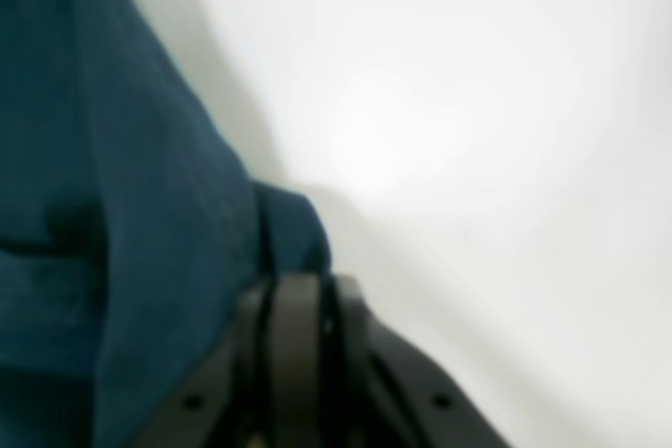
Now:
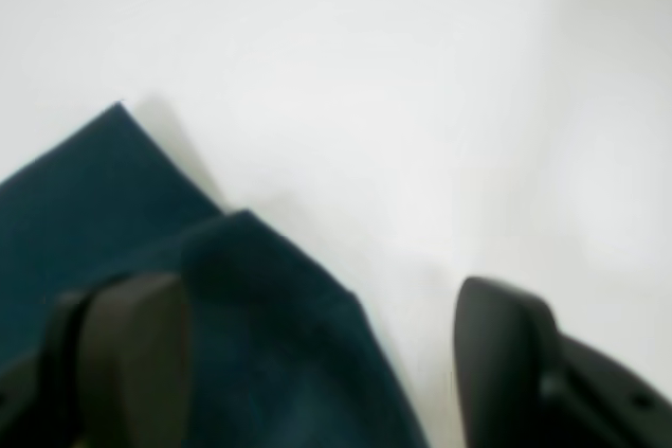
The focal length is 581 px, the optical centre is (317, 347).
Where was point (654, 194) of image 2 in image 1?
out of view
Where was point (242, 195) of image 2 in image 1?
out of view
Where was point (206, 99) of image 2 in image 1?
out of view
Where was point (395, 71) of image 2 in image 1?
out of view
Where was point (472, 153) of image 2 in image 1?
out of view
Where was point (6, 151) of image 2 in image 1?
out of view
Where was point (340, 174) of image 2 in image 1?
out of view
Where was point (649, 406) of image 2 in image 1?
on the gripper
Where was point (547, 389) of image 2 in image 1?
on the gripper
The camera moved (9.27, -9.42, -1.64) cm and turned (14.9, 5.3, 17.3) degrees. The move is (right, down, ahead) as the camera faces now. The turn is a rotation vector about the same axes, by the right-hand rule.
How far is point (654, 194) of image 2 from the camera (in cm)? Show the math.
Same point in image 1: out of view, so can't triangulate
Depth ≈ 13.8 cm
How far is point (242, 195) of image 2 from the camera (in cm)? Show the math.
Same point in image 1: out of view, so can't triangulate
Depth ≈ 16.3 cm
